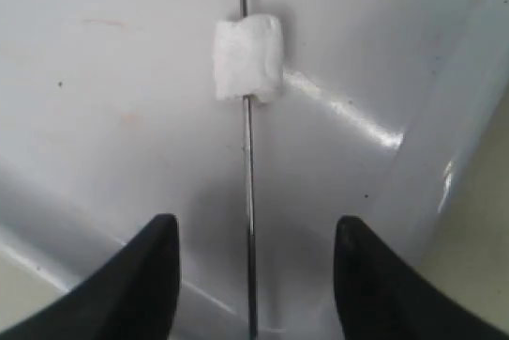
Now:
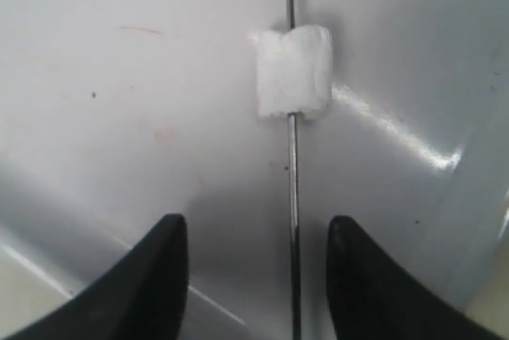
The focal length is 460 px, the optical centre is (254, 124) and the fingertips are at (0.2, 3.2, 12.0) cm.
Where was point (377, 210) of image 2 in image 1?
[330, 186]
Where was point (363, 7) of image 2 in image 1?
[312, 0]
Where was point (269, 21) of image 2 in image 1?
[223, 13]
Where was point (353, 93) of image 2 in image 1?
[306, 78]
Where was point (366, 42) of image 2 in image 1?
[316, 31]
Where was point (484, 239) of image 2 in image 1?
[424, 211]
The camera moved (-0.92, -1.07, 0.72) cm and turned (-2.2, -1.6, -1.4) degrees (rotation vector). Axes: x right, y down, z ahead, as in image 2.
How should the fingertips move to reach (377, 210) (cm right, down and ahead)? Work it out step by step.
In image 1: (330, 186)
Lens distortion: small
With the camera's turn undone = (330, 186) rotated by (2.2, 1.6, 1.4) degrees = (342, 170)
Shift in y = 170 − 210 = -40 px
Pixels from centre = 170 − 124 = 46 px
Depth = (focal length × move down − pixels from centre × move ahead) ÷ shift = (460 × (-1.07) − 46 × 0.72) ÷ (-40) = (-492.2 − 33.12) ÷ (-40) = -525.32 ÷ (-40) = 13.1 cm
Right of the camera = (x − centre x) × depth ÷ focal length = (377 − 254) × 13.1 ÷ 460 = 3.5 cm
Down from the camera = (y − centre y) × depth ÷ focal length = (210 − 124) × 13.1 ÷ 460 = 2.4 cm
From the fingertips = (right, down, depth) − fingertips = (3.5, 2.4, 13.1) − (0.2, 3.2, 12.0) = (3.3, -0.8, 1.1) cm
Between the fingers? maybe
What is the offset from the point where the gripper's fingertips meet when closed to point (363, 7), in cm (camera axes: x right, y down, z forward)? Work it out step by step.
In image 1: (312, 0)
Lens distortion: small
With the camera's turn undone = (312, 0) rotated by (2.2, 1.6, 1.4) degrees = (329, -18)
Shift in x = 329 − 363 = -34 px
Pixels from centre = 329 − 254 = 75 px
Depth = (focal length × move right − pixels from centre × move ahead) ÷ shift = (460 × (-0.92) − 75 × 0.72) ÷ (-34) = (-423.2 − 54) ÷ (-34) = -477.2 ÷ (-34) = 14.0 cm
Right of the camera = (x − centre x) × depth ÷ focal length = (363 − 254) × 14.0 ÷ 460 = 3.3 cm
Down from the camera = (y − centre y) × depth ÷ focal length = (7 − 124) × 14.0 ÷ 460 = -3.6 cm
From the fingertips = (right, down, depth) − fingertips = (3.3, -3.6, 14.0) − (0.2, 3.2, 12.0) = (3.1, -6.8, 2.0) cm
Between the fingers? no
